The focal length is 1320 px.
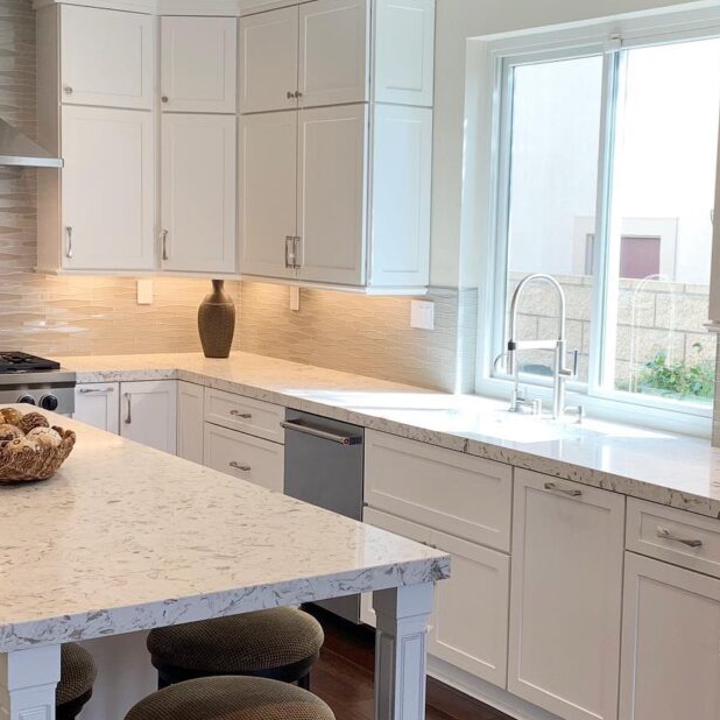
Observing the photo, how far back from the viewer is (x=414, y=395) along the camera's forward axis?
534cm

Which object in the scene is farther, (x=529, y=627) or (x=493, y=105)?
(x=493, y=105)

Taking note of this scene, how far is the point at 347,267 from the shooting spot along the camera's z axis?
5414mm

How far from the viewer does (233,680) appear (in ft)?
8.61

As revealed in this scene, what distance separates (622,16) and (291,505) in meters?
2.44

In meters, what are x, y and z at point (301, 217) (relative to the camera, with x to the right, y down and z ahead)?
(-0.25, -0.61, 5.69)

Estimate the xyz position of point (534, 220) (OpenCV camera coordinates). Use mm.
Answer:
(670, -535, 5209)

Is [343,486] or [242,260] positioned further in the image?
[242,260]

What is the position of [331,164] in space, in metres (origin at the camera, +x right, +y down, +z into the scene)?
(-0.12, -0.80, 5.49)

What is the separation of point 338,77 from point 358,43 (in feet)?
0.59

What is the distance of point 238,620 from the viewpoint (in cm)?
297

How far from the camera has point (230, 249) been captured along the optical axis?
6.14 metres

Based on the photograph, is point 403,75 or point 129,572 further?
point 403,75

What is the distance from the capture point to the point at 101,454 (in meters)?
3.63

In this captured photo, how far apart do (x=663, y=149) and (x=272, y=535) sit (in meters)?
2.51

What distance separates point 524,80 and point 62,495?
2.91 metres

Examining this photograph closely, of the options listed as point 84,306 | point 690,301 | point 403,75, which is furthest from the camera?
point 84,306

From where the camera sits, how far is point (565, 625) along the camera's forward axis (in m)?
3.97

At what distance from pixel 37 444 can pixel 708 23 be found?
2.64 meters

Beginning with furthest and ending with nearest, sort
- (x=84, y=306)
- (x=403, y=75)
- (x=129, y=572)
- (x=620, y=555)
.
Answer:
(x=84, y=306)
(x=403, y=75)
(x=620, y=555)
(x=129, y=572)

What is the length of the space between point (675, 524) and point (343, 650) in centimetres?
171

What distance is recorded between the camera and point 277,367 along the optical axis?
20.0 feet

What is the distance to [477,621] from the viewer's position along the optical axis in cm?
433
